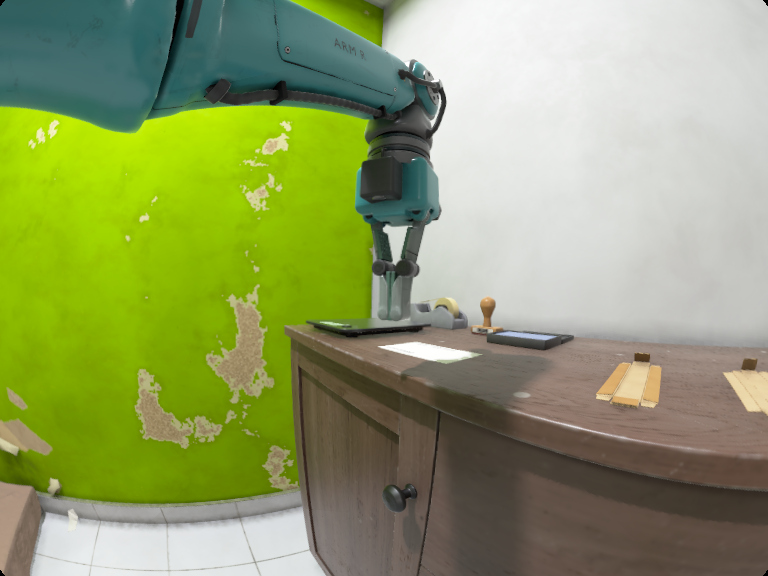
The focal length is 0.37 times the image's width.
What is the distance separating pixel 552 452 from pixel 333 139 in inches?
45.82

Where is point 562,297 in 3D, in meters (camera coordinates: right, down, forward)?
(0.373, 0.020, 0.521)

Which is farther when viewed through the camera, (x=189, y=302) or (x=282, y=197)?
(x=282, y=197)

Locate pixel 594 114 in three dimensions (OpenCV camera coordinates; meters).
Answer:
(0.457, -0.377, 0.424)

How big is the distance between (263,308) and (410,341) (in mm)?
609

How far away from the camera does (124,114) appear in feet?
0.20

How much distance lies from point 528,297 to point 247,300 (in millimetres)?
810

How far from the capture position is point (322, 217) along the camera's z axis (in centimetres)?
100.6

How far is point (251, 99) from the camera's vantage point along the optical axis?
10.6cm

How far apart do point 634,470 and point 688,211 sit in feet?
1.66

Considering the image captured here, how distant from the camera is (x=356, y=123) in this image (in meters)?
1.08

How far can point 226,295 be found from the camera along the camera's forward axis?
815 millimetres

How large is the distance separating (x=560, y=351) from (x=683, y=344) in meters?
0.28

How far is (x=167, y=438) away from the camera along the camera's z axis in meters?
0.66

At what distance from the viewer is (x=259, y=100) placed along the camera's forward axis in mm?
111

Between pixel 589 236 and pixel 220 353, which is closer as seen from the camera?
pixel 589 236

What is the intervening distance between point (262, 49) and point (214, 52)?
2.7 cm

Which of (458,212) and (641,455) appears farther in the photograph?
(458,212)

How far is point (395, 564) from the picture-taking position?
0.27m

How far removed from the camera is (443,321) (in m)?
0.64

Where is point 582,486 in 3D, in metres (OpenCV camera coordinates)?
(0.130, 0.130, 0.124)

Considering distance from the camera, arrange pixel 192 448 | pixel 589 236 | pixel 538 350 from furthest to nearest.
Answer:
pixel 192 448, pixel 589 236, pixel 538 350

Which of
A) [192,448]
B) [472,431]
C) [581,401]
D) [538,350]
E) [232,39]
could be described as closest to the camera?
[232,39]
